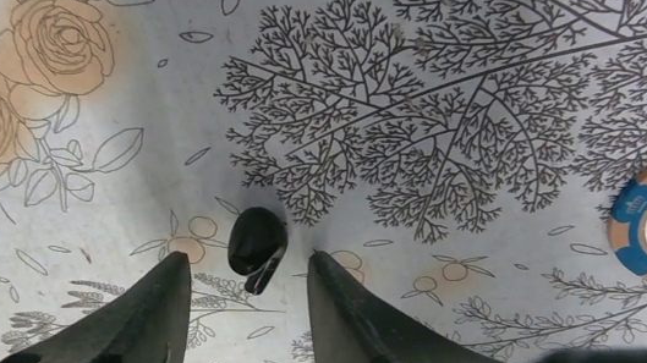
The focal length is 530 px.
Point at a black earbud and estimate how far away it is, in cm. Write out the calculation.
Pixel: (258, 242)
Edges: (239, 273), (273, 212)
Apparent size = √((273 - 239)² + (273 - 212)²) = 70 px
Physical size ≈ 1.9 cm
Distance from the camera = focal length · physical size / apparent size = 530 · 1.9 / 70 = 14.4 cm
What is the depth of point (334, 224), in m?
0.144
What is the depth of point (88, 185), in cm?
15.2
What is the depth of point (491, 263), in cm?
14.2
